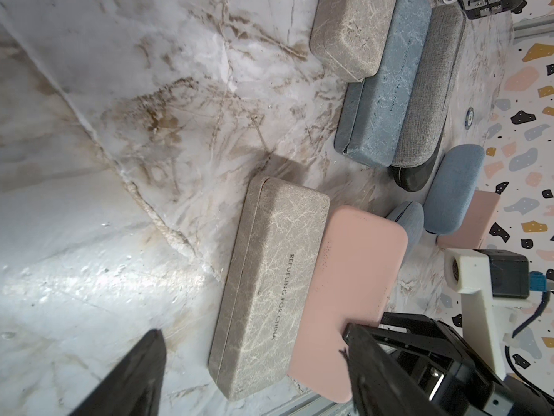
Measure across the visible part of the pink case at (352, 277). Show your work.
Physical size ≈ 15.8 cm
Opposite edges: (313, 391), (374, 215)
Size in the image = √((374 - 313)² + (391 - 215)²) = 186 px
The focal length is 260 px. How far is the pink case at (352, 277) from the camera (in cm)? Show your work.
Distance = focal length · physical size / size in the image = 260 · 15.8 / 186 = 22.1 cm
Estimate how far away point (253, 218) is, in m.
0.192
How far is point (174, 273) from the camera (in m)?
0.178
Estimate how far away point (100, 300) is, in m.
0.152
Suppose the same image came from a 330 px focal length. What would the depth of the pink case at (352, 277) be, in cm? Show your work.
Distance = focal length · physical size / size in the image = 330 · 15.8 / 186 = 28.0 cm
